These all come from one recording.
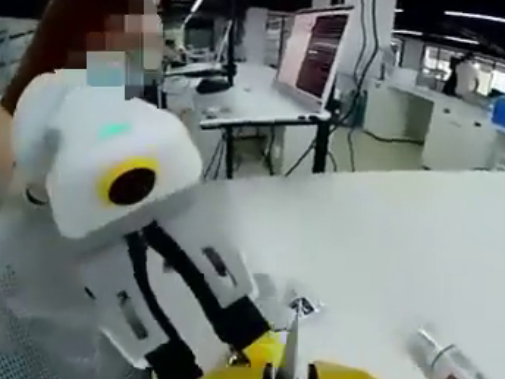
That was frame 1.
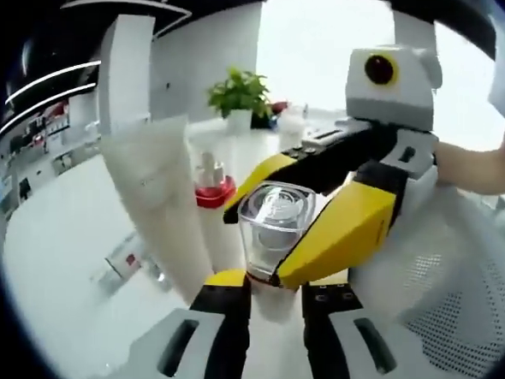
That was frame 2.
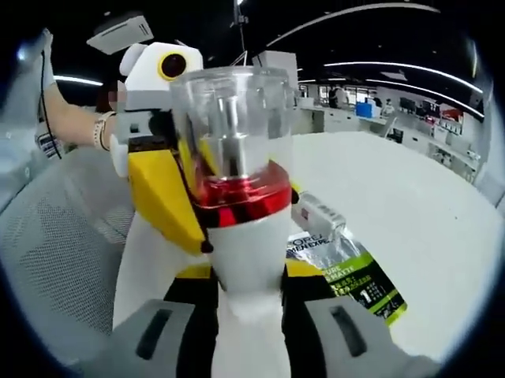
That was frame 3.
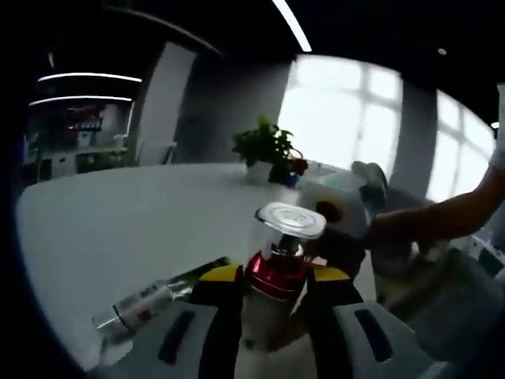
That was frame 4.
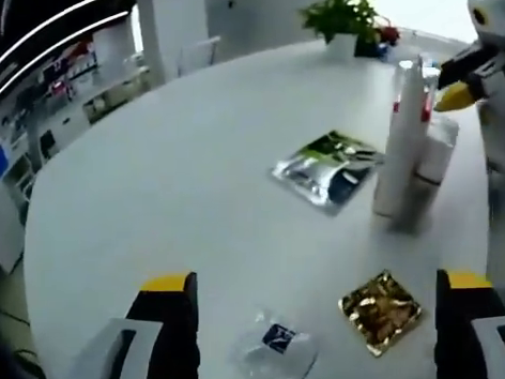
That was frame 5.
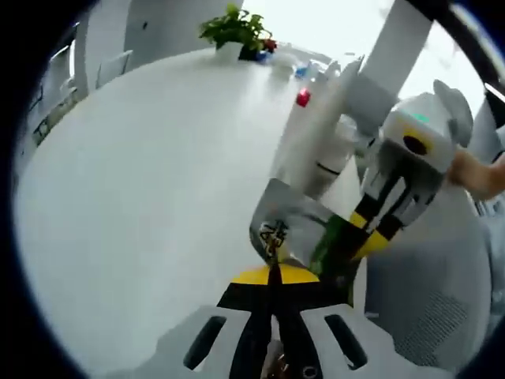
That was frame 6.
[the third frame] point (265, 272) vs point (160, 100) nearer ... point (265, 272)
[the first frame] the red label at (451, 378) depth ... 20.4cm
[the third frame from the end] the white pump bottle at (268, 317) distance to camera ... 9.5cm
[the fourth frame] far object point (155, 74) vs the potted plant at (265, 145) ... point (155, 74)
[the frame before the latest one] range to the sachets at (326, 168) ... 30.3cm
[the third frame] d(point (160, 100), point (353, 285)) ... 24.2cm
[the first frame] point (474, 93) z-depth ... 321.8cm
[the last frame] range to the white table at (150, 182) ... 18.7cm
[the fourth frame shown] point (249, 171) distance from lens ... 89.2cm
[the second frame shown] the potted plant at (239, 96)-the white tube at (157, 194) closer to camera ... the white tube
